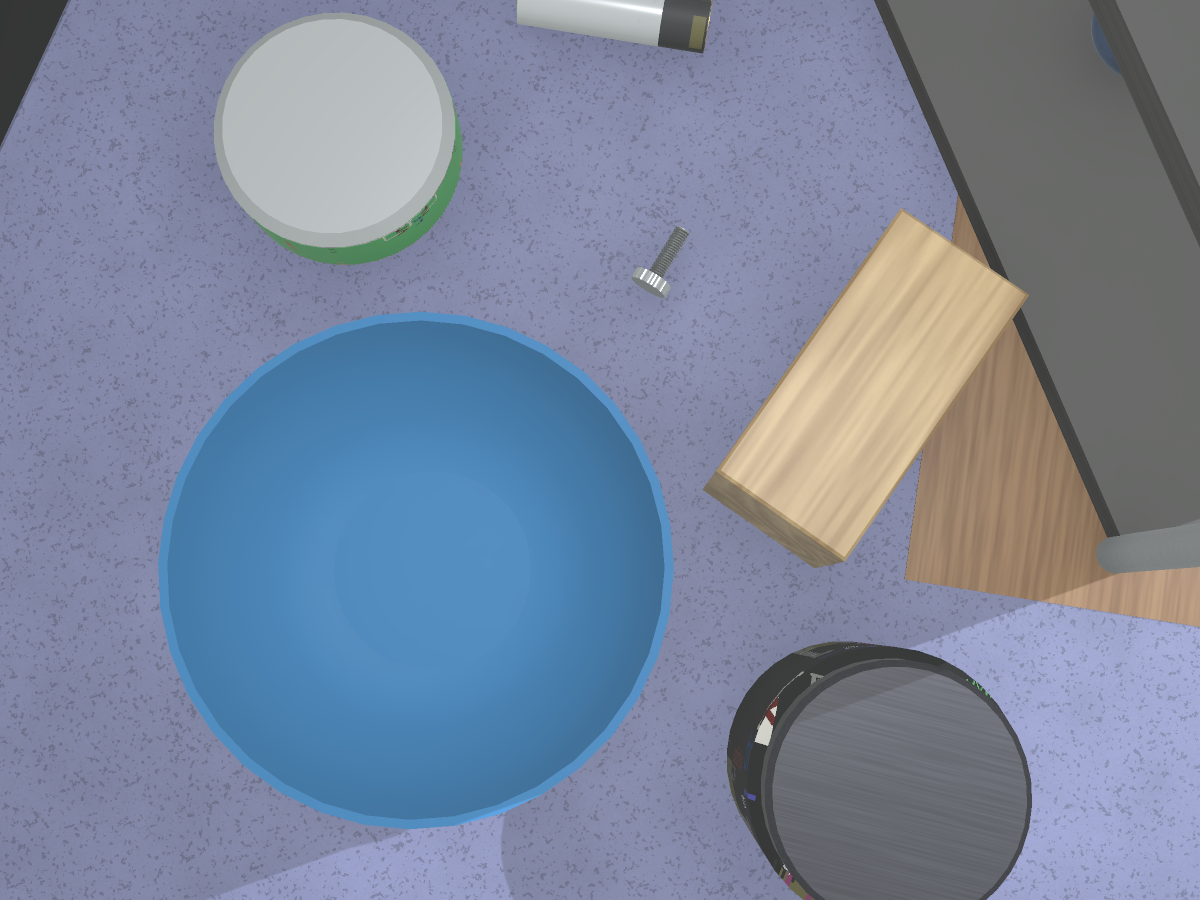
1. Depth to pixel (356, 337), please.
around 0.506 m
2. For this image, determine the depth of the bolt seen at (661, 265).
around 0.545 m
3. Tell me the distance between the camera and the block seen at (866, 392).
around 0.474 m
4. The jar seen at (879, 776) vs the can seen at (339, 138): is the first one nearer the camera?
yes
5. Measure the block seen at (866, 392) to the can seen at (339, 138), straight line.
around 0.203 m
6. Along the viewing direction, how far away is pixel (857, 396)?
around 0.474 m
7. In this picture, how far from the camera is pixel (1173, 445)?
around 0.532 m
